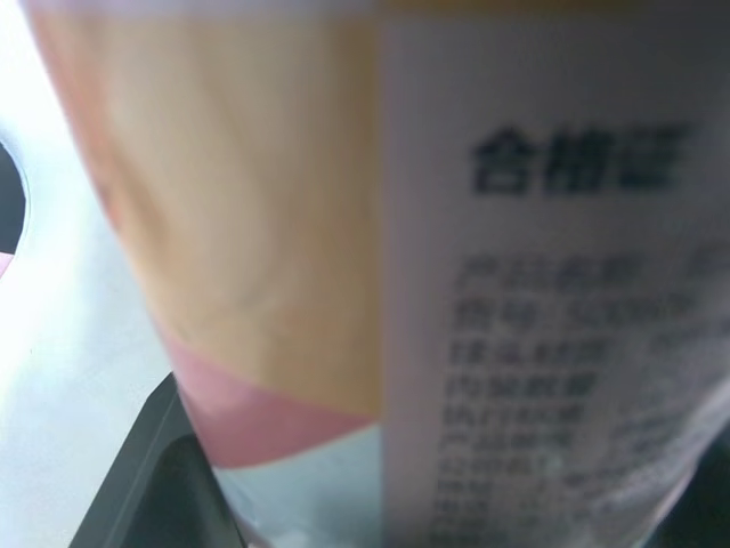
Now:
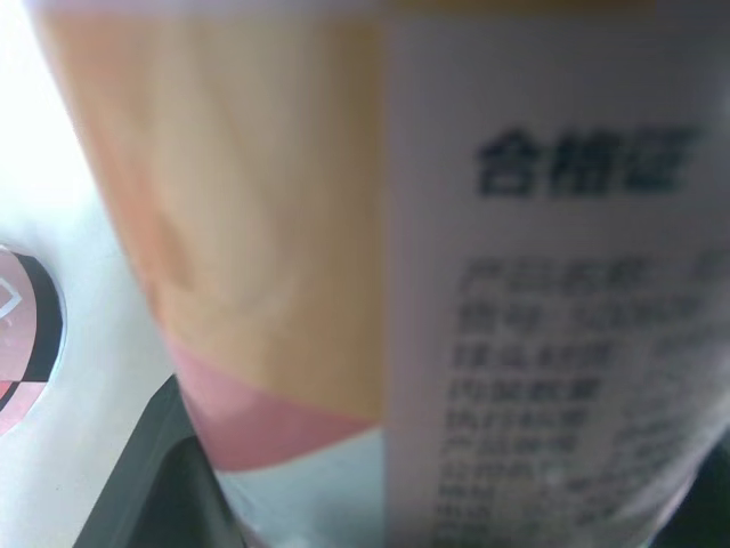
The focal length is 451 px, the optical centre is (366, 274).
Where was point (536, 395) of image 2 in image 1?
moved
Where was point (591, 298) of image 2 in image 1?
moved
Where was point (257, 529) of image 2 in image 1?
moved
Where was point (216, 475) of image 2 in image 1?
moved
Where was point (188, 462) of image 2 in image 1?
on the gripper
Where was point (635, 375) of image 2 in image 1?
moved
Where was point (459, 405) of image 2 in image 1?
moved
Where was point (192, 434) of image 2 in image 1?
on the gripper
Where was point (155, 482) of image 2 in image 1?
on the gripper
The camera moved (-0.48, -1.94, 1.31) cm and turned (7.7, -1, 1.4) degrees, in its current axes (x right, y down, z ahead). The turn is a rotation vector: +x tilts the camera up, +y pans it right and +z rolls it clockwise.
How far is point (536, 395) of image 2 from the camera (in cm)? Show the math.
In image 1: it moved, so can't triangulate
Depth by eye ≈ 5.2 cm
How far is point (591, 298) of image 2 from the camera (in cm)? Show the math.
In image 1: it moved, so can't triangulate
Depth by eye ≈ 4.7 cm
